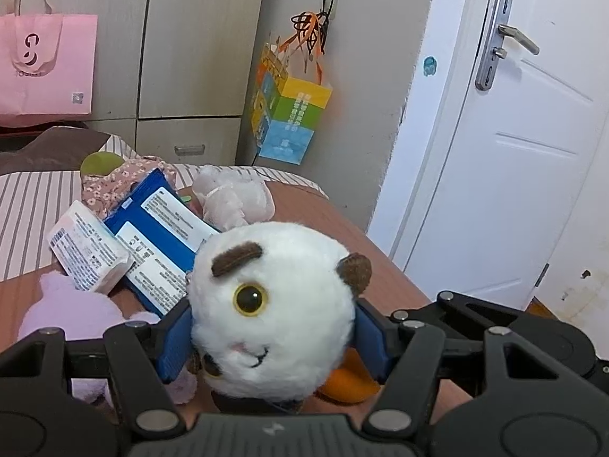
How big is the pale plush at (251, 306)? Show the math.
Physical size ~ 5.8 cm
Endpoints: (188, 286), (350, 338)
Size in the image = sqrt((350 - 188)**2 + (338 - 286)**2) = 170 px
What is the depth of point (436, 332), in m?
0.095
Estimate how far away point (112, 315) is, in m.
0.199
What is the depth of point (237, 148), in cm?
130.4
